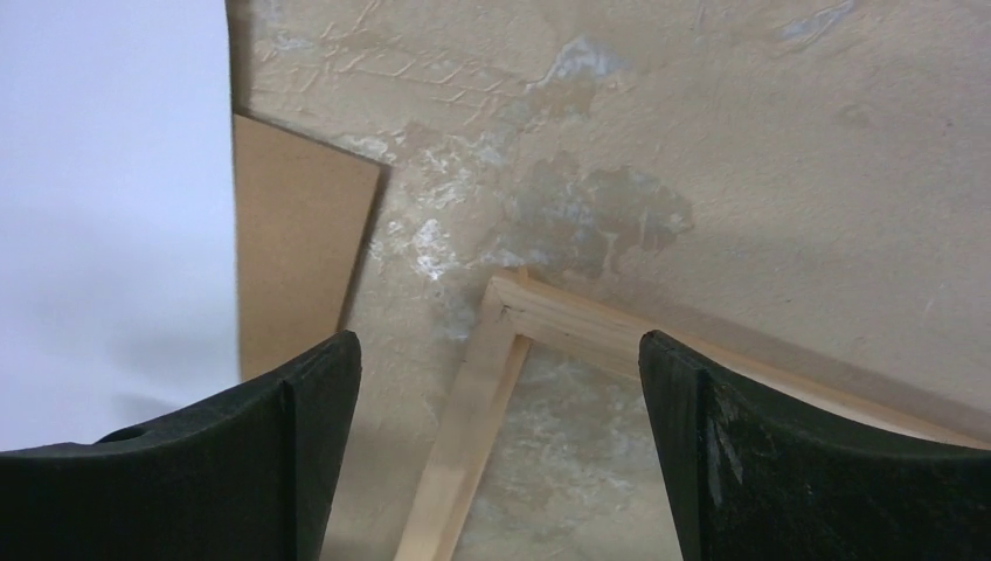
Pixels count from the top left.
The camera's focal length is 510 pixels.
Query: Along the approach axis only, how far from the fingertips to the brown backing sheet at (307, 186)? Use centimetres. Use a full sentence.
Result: In the gripper's forward direction, the gap from the tips to the brown backing sheet at (307, 186) measures 6.5 centimetres.
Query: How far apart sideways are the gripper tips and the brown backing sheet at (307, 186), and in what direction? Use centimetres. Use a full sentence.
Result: Centering the tool tip on the brown backing sheet at (307, 186) calls for a sideways translation of 7.1 centimetres left.
